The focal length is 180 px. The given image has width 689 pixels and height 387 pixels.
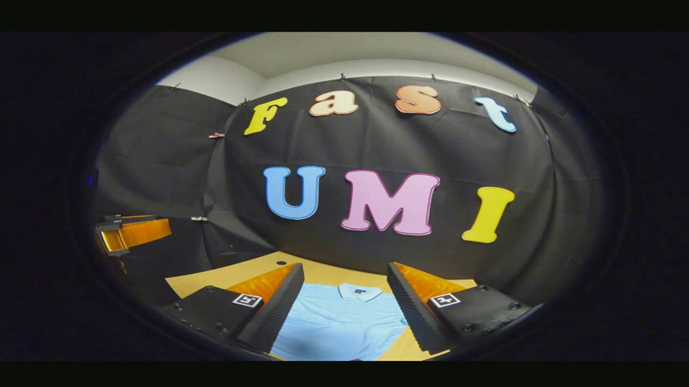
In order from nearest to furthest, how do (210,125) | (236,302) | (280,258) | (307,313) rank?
1. (236,302)
2. (307,313)
3. (210,125)
4. (280,258)

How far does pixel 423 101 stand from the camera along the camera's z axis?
1.845 ft

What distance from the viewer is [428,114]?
55.2cm

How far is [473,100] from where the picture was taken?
476 mm

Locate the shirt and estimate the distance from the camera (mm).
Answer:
[339, 328], 402 mm

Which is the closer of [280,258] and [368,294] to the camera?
[368,294]

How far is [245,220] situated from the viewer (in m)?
0.78

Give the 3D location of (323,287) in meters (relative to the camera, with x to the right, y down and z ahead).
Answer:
(-0.098, 0.453, 0.662)

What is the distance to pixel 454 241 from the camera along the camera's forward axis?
1.926 feet

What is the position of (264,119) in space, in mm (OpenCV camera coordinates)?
(-405, -446, 712)

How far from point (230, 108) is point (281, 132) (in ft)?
1.16

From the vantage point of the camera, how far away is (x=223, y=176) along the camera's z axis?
0.67m

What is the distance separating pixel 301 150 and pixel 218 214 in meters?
0.58

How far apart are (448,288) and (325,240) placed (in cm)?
71.7

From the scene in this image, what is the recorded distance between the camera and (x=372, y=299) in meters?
0.60

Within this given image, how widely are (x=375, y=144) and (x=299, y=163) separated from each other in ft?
1.13

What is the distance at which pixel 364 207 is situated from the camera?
67.0 cm

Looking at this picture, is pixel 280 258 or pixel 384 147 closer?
pixel 384 147
